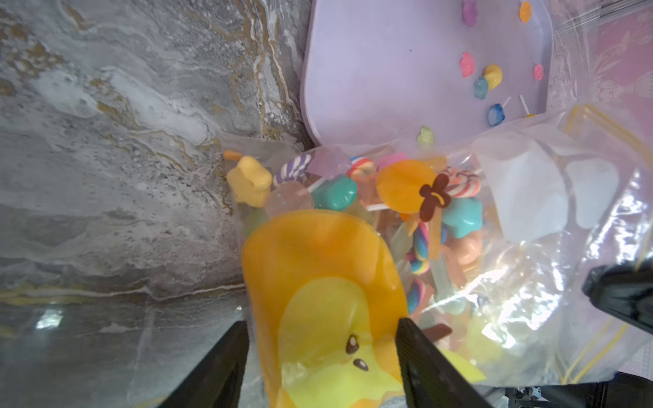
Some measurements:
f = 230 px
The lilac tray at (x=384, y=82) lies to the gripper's right.
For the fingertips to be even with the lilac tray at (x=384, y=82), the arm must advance 12.6 centimeters.
